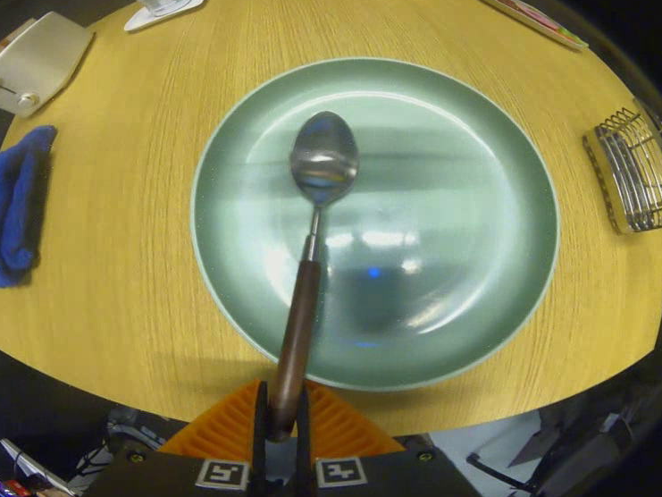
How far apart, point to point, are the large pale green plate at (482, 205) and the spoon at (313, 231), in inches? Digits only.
4.1

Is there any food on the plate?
No, there's no food on it.

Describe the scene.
A gripper with orange fingers holds a dark-handled metal spoon over a pale green plate on a wooden table. A blue cloth lies at the left edge, and a metal wire rack or basket sits at the right. A white object is partly visible at the upper left.

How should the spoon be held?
Grip it firmly by the handle so it doesn't twist or slip.

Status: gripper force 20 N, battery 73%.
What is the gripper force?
The gripper force is 20 N.

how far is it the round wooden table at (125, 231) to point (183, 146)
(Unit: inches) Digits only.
3.4

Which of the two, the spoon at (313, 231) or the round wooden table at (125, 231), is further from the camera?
round wooden table

